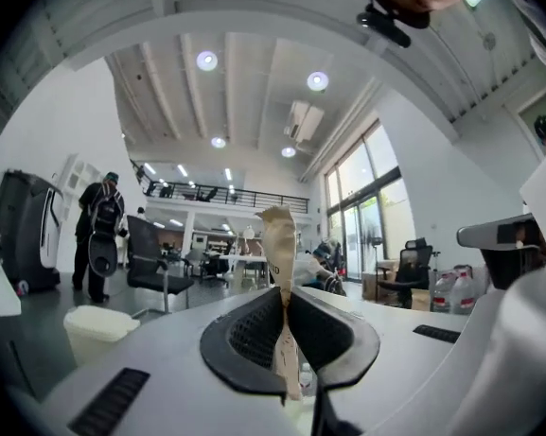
Okay, the spot at (330, 217) versus the spot at (381, 104): which one's closer to the camera? Use a full sentence. Of the spot at (381, 104) and the spot at (330, 217), the one nearer the lens is the spot at (381, 104).
depth of the spot at (278, 202)
Use a full sentence. The spot at (278, 202) sits 590 centimetres from the camera.
Need the closer of the spot at (206, 275) and the spot at (209, 133) to the camera. Use a full sentence. In this photo, of the spot at (206, 275) and the spot at (209, 133), the one closer to the camera is the spot at (206, 275).
How far would I have to move to get from the spot at (190, 170) to the spot at (206, 275) in a straight line? Use a full sentence. The spot at (190, 170) and the spot at (206, 275) sit about 469 centimetres from each other.
Camera-to-spot at (186, 206) range? Use a full sentence. In camera coordinates, the spot at (186, 206) has a depth of 512 centimetres.
please estimate depth for the spot at (190, 170)
Use a full sentence. Seen from the camera, the spot at (190, 170) lies at a depth of 574 centimetres.
